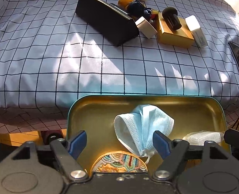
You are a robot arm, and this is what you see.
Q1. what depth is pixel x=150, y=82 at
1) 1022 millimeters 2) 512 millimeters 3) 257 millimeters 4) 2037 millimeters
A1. 3

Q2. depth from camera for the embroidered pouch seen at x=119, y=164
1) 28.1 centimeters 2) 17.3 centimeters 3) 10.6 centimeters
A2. 2

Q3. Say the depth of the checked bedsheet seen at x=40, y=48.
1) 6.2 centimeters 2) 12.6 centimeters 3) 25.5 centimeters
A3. 3

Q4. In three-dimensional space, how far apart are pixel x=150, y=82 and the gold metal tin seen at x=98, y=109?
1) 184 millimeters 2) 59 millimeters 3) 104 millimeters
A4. 3

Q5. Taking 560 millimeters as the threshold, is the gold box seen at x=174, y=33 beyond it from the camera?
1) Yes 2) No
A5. 2

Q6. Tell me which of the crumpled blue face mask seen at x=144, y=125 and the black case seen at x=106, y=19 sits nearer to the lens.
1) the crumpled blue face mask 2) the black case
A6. 1

